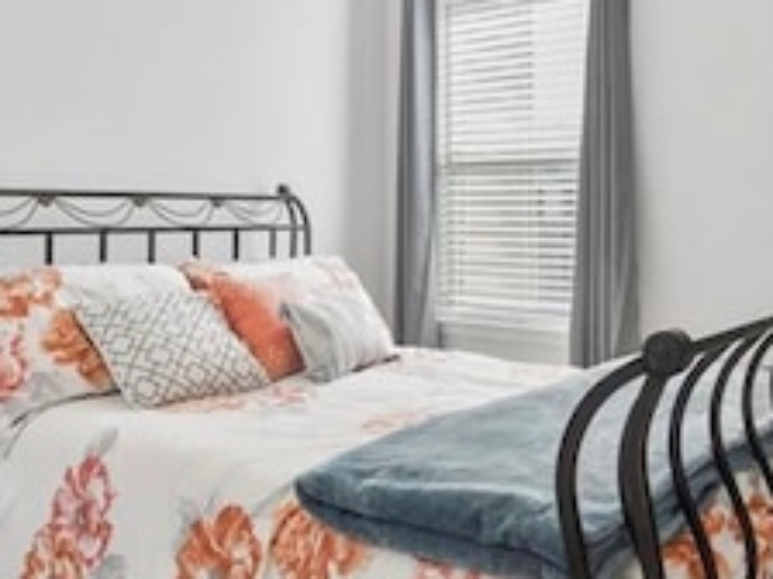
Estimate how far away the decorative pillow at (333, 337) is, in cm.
259.4
